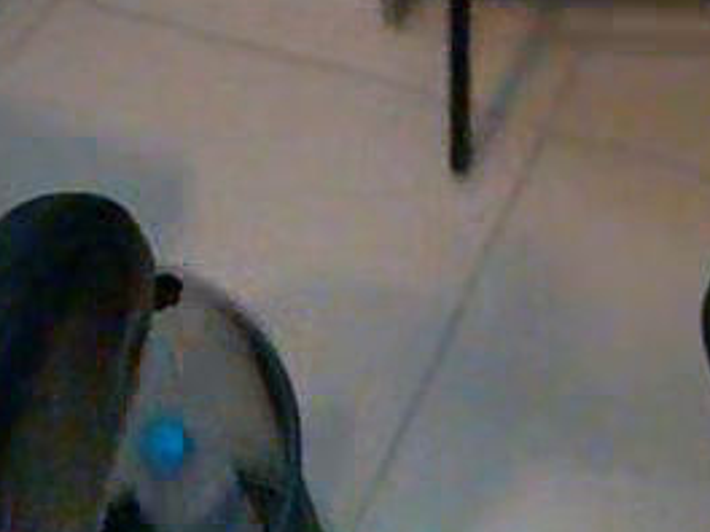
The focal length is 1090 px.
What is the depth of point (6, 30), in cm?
113.4
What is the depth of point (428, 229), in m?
0.933
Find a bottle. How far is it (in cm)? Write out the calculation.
Pixel: (189, 495)
Edge pixels: (161, 531), (233, 471)
Size in pixels = √((233 - 161)² + (531 - 471)²) = 94 px
True size ≈ 5.7 cm
Distance = focal length · true size / size in pixels = 1090 · 5.7 / 94 = 66.1 cm
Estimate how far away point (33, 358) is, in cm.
7.2
